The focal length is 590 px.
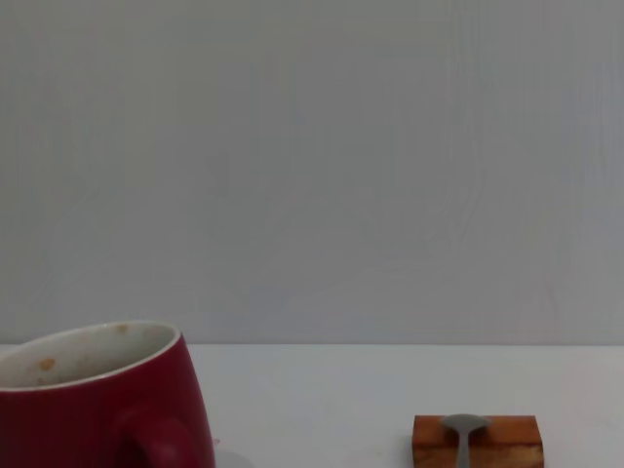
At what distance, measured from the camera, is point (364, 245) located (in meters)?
0.458

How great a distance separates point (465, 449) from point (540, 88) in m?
0.249

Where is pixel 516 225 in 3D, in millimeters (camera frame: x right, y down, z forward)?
(143, -7, 429)

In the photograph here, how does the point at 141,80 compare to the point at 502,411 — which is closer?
the point at 502,411

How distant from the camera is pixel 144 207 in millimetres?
494

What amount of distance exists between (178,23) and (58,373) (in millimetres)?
284

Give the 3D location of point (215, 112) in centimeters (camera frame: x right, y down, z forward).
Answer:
(-7.9, -9.5, 45.8)

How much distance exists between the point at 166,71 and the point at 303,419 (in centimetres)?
28.0

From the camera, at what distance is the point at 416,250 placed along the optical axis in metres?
0.450

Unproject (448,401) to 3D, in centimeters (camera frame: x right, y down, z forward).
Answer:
(8.0, 10.3, 36.9)

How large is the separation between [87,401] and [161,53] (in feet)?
1.042

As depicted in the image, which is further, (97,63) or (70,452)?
(97,63)

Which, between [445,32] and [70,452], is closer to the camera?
[70,452]

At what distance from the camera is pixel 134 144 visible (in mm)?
481

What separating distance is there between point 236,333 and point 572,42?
338 mm

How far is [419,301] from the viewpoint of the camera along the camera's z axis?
1.507 feet

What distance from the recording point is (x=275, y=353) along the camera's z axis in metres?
0.476

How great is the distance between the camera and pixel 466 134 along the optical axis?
421 millimetres

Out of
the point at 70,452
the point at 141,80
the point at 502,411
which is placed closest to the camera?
the point at 70,452

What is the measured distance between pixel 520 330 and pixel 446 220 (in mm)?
100

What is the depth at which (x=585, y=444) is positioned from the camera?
31.1cm

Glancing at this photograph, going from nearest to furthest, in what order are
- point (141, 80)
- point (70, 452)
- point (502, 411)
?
point (70, 452) < point (502, 411) < point (141, 80)

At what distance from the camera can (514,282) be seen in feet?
1.441
